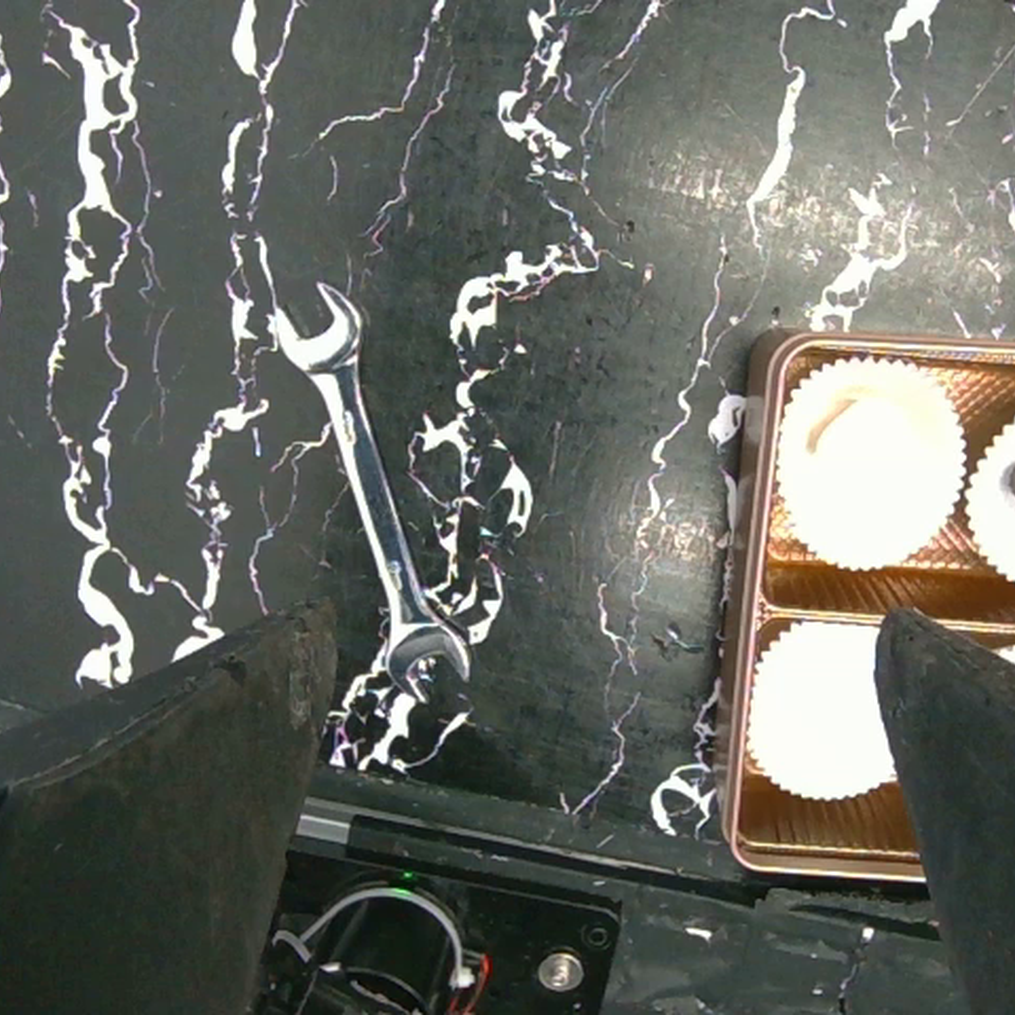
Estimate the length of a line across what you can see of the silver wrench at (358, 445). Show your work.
Actual size: about 15.3 cm
Opposite edges: (310, 299), (428, 659)
Size in pixels = sqrt((428 - 310)^2 + (659 - 299)^2) = 379 px
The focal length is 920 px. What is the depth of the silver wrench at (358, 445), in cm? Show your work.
Distance from the camera = focal length * actual size / size in pixels = 920 * 15.3 / 379 = 37.1 cm
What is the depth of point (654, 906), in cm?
41.9
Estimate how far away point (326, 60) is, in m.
0.33
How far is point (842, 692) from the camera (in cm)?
35.4
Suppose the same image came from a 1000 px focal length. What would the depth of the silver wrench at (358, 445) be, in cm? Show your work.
Distance from the camera = focal length * actual size / size in pixels = 1000 * 15.3 / 379 = 40.4 cm
